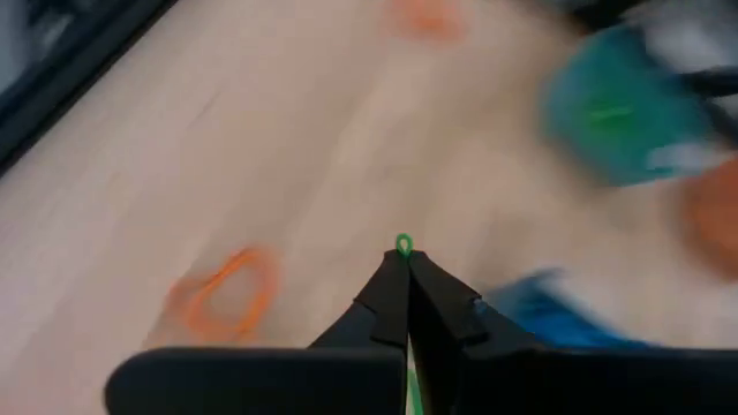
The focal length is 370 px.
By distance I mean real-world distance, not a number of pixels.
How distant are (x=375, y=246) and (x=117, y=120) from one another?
19.1 cm

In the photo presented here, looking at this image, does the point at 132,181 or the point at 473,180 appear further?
the point at 473,180

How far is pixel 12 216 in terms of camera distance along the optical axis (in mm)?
204

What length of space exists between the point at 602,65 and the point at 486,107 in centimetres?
15.3

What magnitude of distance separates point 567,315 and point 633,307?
5.11 inches

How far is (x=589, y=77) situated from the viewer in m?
0.411

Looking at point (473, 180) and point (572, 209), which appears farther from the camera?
point (572, 209)

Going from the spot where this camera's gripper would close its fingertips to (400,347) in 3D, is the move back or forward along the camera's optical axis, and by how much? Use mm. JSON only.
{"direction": "back", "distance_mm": 51}

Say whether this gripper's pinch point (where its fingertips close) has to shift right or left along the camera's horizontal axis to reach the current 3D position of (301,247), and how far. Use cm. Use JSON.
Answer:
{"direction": "left", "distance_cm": 5.9}

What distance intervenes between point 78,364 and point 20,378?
0.078 feet

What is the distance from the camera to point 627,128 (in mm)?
419

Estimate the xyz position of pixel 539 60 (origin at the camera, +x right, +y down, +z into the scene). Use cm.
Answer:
(18.5, -16.7, 41.1)

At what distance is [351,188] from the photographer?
0.284 m

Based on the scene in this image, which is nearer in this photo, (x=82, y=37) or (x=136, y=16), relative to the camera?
(x=82, y=37)

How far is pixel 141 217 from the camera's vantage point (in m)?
0.227

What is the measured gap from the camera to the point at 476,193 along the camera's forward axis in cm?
32.7

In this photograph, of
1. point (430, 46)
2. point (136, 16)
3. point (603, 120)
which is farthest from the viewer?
point (603, 120)

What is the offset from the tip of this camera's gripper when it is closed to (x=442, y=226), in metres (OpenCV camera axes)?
(0.047, -0.006, 0.195)

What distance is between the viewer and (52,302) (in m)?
0.200

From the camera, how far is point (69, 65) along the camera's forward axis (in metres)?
0.220

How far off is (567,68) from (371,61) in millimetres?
201

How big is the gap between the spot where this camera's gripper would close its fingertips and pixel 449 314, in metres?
0.040

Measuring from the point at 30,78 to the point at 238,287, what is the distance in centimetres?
16.7

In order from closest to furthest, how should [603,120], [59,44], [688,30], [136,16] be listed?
[59,44] < [136,16] < [603,120] < [688,30]

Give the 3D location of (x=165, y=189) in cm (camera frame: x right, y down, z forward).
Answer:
(-13.2, -1.4, 23.7)

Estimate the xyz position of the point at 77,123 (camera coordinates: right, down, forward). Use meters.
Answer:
(-0.182, -0.054, 0.229)

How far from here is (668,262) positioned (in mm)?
394
